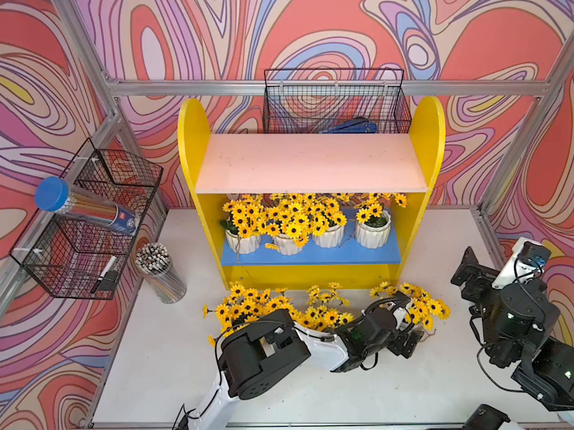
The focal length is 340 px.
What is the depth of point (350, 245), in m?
0.955
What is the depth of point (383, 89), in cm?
89.8
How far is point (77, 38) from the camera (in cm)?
78.7
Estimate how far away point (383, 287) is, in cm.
90.2
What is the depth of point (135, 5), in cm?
77.6
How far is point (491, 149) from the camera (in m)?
1.087
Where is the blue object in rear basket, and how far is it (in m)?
(359, 126), 0.904 m
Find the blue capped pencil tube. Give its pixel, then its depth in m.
(53, 194), 0.634 m
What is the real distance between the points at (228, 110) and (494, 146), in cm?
84.1
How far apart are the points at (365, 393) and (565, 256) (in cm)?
62.6
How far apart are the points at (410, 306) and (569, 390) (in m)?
0.381
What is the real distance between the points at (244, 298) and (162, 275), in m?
0.250
